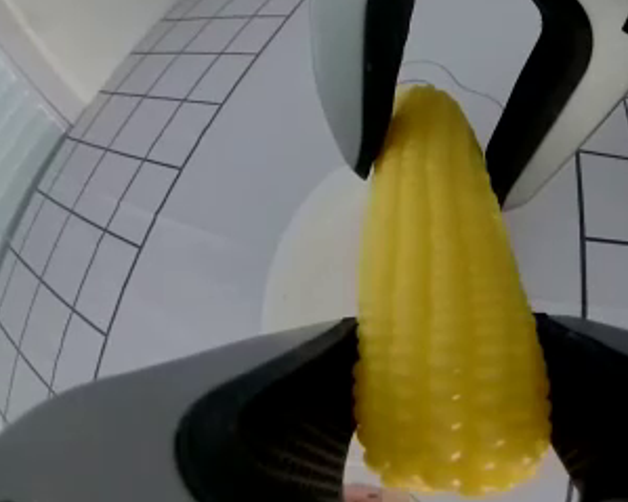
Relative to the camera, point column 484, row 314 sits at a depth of 7 cm.
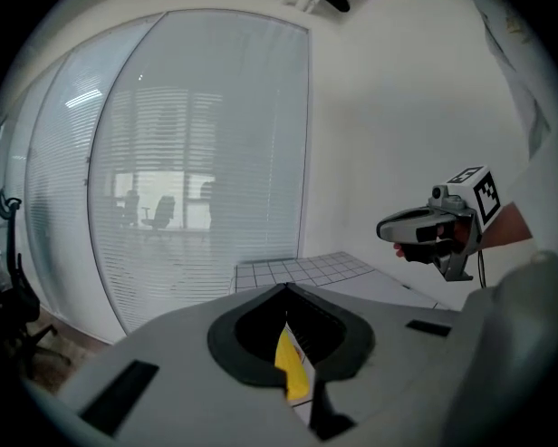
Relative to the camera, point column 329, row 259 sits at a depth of 64 cm.
